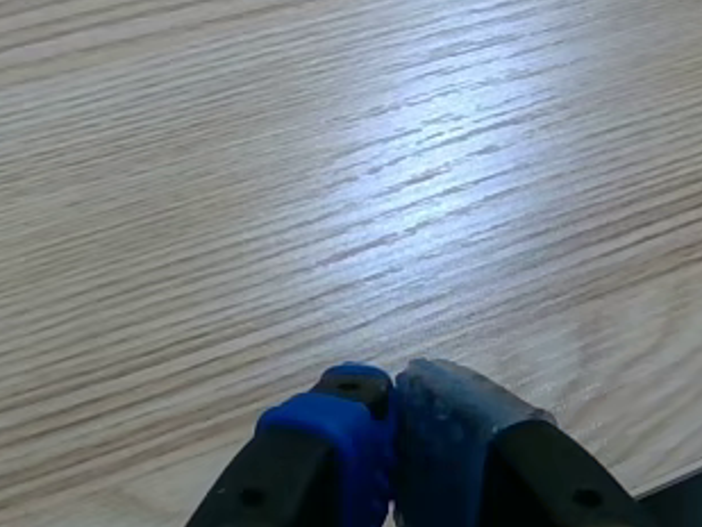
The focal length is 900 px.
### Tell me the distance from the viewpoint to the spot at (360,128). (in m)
approx. 0.19 m

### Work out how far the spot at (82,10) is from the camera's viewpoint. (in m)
approx. 0.19 m

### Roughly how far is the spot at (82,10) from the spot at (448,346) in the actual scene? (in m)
approx. 0.10 m

